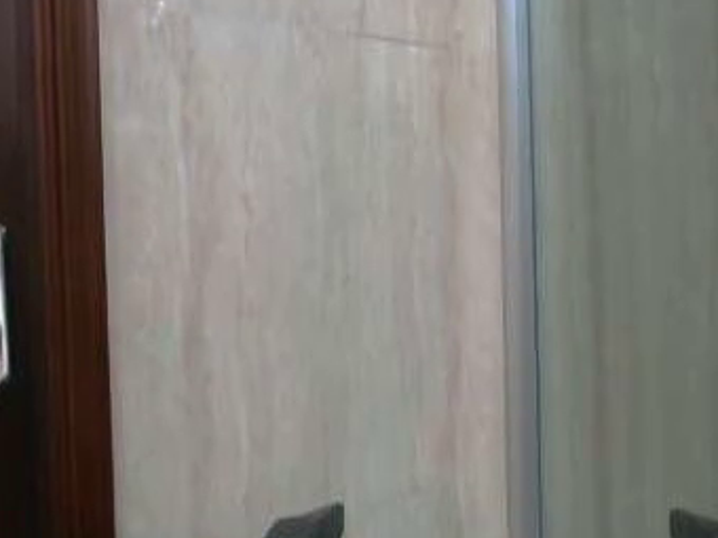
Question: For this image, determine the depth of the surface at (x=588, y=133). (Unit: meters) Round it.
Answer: Looks like 0.83m.

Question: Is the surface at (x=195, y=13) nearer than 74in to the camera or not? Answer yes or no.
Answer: yes

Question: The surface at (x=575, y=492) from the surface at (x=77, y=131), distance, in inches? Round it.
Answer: The distance is about 25in.

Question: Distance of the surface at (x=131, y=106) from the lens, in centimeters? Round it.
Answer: 80cm.

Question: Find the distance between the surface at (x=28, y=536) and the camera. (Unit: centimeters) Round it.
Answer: It's about 81cm away.

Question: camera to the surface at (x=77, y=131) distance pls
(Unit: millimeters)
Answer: About 764mm.

